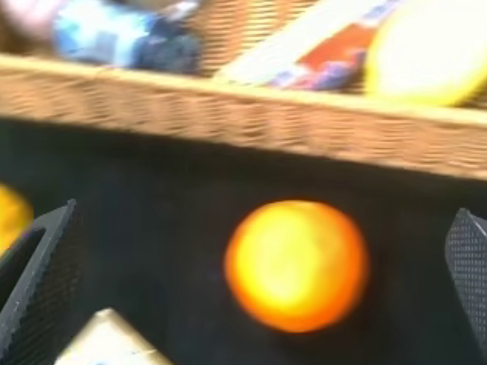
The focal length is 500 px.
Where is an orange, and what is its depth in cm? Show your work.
Pixel: (298, 256)
Edge pixels: (225, 266), (367, 266)
Size in pixels = 367 − 225 = 142 px
Real size ≈ 7.4 cm
Depth = focal length × real size ÷ size in pixels = 500 × 7.4 ÷ 142 = 26.1 cm
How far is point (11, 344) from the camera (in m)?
0.085
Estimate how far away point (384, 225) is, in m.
0.315
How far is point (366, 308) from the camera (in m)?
0.301
